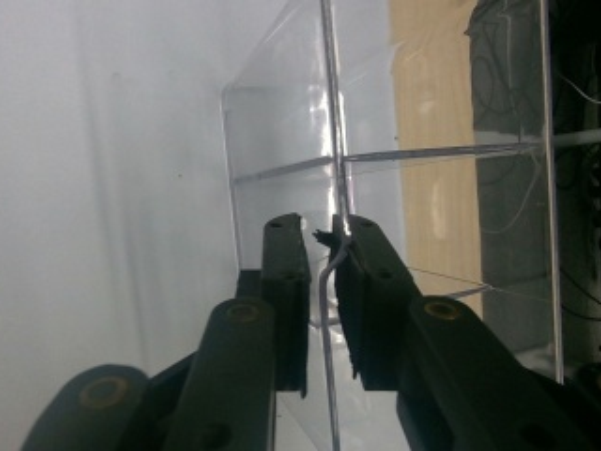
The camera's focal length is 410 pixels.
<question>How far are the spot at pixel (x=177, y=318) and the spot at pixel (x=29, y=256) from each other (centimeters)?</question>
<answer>Around 6cm.</answer>
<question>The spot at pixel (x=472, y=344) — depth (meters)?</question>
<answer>Roughly 0.07m.</answer>
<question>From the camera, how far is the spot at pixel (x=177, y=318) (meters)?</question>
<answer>Close to 0.17m.</answer>
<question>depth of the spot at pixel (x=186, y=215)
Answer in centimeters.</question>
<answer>I'd estimate 17cm.</answer>
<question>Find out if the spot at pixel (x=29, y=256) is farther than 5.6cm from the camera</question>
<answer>Yep.</answer>
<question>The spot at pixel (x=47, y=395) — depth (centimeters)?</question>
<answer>About 14cm from the camera.</answer>
